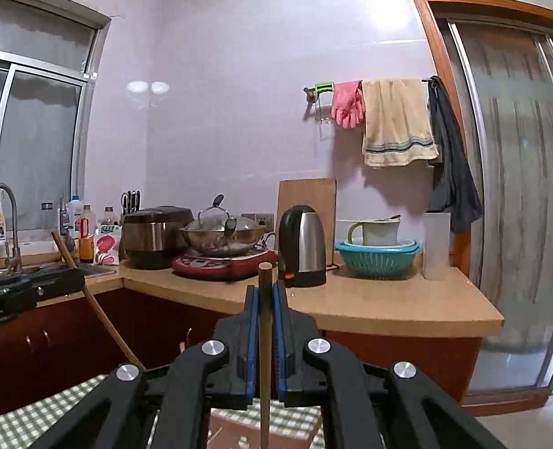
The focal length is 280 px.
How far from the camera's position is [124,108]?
4.673 feet

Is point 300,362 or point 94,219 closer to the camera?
point 300,362

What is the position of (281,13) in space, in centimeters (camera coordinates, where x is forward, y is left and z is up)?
(118.0, -4.1, 114.6)

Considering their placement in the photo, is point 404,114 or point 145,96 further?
point 145,96

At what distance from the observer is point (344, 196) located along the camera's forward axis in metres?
1.116

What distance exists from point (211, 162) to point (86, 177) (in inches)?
28.06

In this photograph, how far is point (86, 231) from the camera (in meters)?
1.070

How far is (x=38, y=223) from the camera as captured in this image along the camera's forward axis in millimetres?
1098

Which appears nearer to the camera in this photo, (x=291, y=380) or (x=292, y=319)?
(x=291, y=380)

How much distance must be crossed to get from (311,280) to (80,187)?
1.316 metres

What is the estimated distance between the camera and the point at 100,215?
3.783 ft

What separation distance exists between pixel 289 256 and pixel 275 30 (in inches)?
46.94

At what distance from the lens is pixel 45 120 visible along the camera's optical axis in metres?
1.107

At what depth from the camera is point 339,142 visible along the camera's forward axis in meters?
1.114

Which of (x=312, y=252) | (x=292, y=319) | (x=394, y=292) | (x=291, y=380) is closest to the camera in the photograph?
(x=291, y=380)

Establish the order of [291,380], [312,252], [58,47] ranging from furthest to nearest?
[58,47]
[312,252]
[291,380]

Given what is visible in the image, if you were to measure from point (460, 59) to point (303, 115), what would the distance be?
85.4cm

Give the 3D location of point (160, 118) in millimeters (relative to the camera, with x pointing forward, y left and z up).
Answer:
(1541, 722, 668)

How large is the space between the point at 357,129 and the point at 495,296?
108.9 cm

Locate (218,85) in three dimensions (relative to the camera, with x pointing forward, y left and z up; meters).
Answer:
(1.352, 0.310, 0.761)

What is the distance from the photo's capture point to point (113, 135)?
1375 millimetres

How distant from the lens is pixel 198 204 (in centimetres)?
141.6

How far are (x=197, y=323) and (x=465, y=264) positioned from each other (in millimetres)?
974
